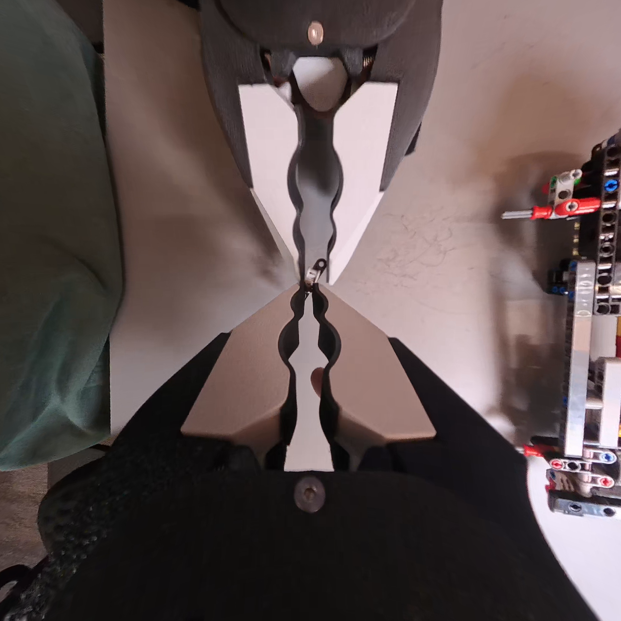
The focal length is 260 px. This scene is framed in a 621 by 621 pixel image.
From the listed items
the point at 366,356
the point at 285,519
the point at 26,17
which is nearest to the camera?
the point at 285,519

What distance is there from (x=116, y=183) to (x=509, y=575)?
0.962ft

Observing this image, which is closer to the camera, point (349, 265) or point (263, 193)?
point (263, 193)

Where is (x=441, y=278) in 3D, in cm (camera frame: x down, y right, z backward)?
(-2.4, 9.8, -19.5)

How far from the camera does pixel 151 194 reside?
0.695 ft

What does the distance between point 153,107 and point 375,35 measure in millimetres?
193

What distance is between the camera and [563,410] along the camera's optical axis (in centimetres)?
16.0

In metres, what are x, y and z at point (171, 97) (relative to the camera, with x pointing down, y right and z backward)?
(-0.165, -0.107, -0.204)

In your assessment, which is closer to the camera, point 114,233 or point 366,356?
point 366,356

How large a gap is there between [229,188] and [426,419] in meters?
0.207

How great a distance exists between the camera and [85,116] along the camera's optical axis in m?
0.188

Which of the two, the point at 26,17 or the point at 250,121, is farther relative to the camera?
the point at 26,17

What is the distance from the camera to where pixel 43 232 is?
16.9 centimetres

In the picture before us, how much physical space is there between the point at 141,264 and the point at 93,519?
209 mm

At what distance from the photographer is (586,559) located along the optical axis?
0.201 meters

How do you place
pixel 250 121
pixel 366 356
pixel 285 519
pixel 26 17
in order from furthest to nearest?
pixel 26 17
pixel 250 121
pixel 366 356
pixel 285 519

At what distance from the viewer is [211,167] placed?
0.205 meters

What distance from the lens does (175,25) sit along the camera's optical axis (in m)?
0.199

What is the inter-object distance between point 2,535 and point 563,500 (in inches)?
78.36

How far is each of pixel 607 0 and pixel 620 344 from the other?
223mm

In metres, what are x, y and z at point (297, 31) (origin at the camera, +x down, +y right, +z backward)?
(-0.102, -0.005, -0.096)

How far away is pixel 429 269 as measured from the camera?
19.6 centimetres

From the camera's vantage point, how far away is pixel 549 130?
7.09 inches
